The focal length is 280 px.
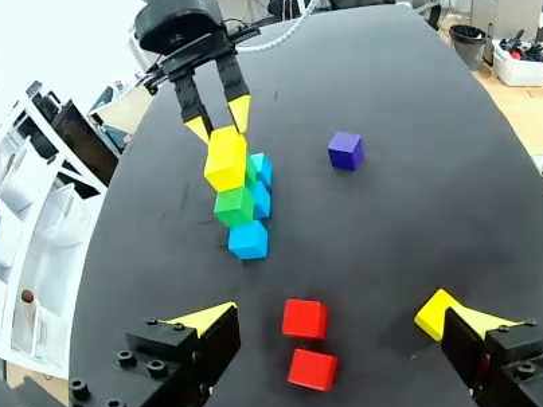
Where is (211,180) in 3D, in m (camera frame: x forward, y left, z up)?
(0.270, 0.058, 0.022)

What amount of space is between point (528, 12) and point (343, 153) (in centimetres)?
205.0

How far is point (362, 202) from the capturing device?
292 millimetres

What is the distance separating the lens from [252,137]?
41.4 cm

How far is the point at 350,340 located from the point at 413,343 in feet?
0.183

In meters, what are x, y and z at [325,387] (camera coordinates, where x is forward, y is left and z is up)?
(0.181, -0.034, -0.141)

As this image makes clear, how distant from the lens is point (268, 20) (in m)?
2.177

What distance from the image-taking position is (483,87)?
1.069 ft

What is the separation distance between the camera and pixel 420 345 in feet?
0.636

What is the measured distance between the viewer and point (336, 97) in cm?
40.7

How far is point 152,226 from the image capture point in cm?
38.5

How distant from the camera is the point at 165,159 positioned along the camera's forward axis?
465 millimetres

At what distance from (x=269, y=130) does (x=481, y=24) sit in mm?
2027

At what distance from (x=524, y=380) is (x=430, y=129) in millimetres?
342

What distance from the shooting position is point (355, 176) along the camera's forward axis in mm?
313

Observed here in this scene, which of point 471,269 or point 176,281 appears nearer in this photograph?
point 471,269

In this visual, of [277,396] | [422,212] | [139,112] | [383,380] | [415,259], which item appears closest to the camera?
[383,380]

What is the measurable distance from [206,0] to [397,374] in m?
0.377

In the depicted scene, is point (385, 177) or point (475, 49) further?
point (475, 49)

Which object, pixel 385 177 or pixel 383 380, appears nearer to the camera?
pixel 383 380

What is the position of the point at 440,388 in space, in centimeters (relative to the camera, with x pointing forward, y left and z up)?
(16.6, -12.8, -15.7)

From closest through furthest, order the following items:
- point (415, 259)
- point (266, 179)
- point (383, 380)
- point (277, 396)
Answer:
point (383, 380), point (277, 396), point (415, 259), point (266, 179)

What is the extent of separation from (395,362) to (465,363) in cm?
14.9
